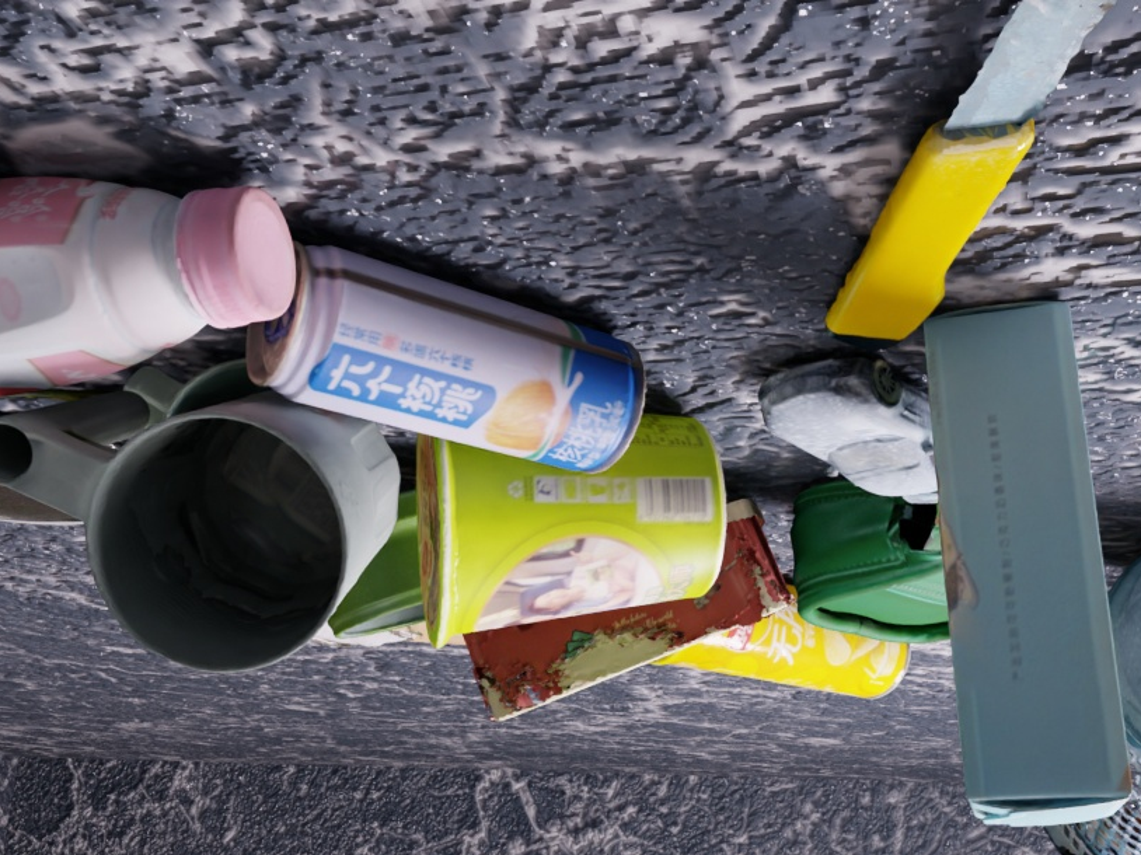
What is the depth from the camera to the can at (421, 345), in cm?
45.4
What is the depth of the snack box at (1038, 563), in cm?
45.2
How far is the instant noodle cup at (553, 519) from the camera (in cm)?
55.8
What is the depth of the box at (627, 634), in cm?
68.3
